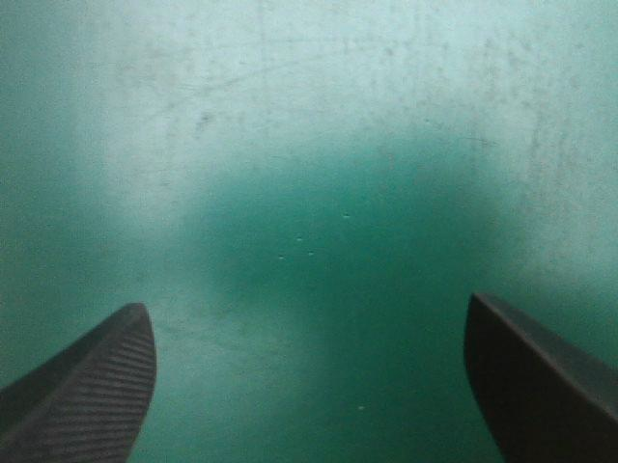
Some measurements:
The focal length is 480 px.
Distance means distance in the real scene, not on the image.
pixel x=171, y=73 / pixel x=439, y=30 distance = 16 cm
Euclidean pixel x=510, y=249–pixel x=301, y=334 = 15 cm
3D distance between pixel x=588, y=106 and pixel x=378, y=101 = 17 cm
